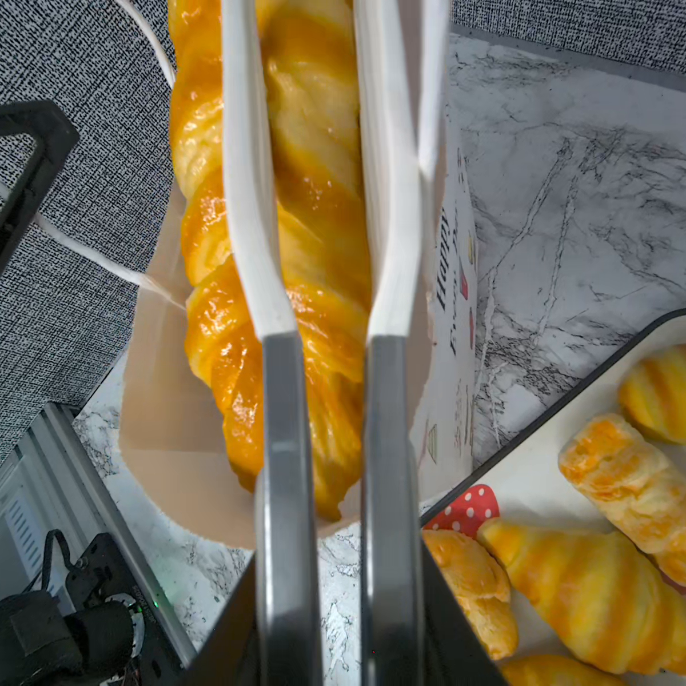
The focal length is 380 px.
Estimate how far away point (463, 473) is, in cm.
31.1
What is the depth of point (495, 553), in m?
0.296
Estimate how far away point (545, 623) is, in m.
0.286
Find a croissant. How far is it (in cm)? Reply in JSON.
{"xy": [627, 625], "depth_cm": 24.2}
